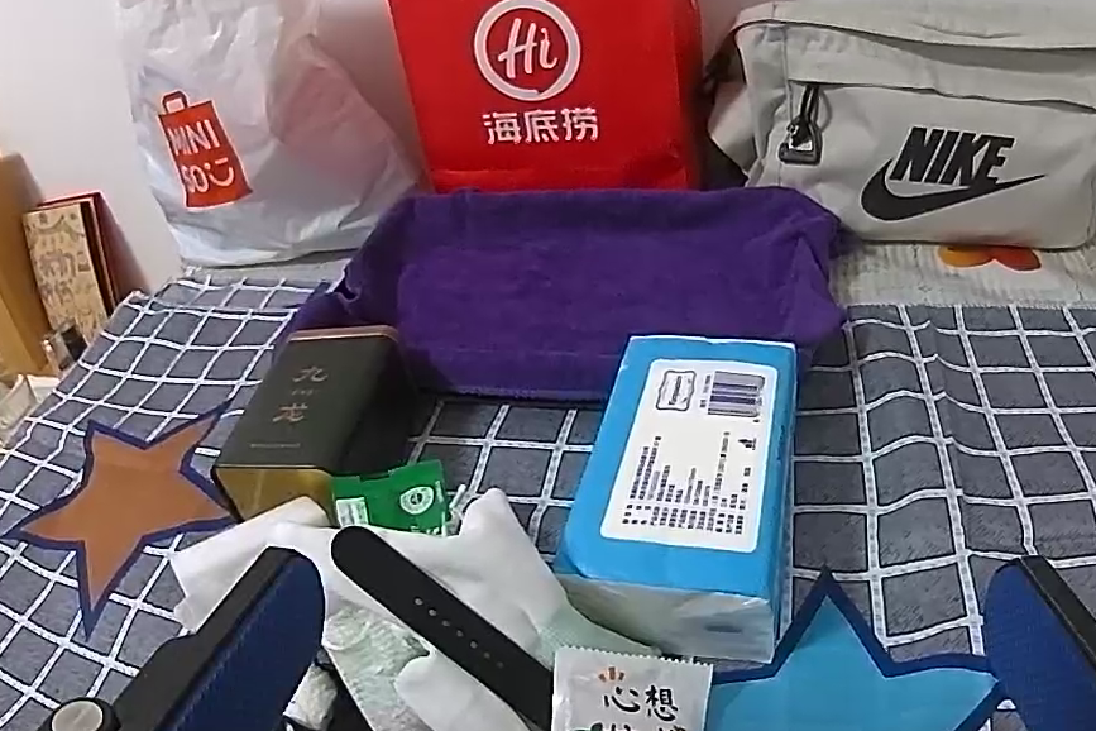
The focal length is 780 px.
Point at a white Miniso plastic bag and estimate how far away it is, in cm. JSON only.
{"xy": [263, 154], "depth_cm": 54.8}
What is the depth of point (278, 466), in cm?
34.8
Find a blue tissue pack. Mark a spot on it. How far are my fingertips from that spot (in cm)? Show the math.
Where the fingertips would meet: pixel (662, 547), depth ~ 12.9 cm
Blue tissue pack: pixel (671, 554), depth ~ 30.2 cm
Forward = object depth - fingertip depth = 30.2 - 12.9 = 17.3 cm
Right of the fingertips ~ 0.5 cm
Down from the fingertips ~ 5.2 cm
Total distance = sqrt(forward**2 + right**2 + down**2) = sqrt(17.3**2 + 0.5**2 + 5.2**2) = 18.1 cm
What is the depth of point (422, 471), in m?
0.357
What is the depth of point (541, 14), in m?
0.546
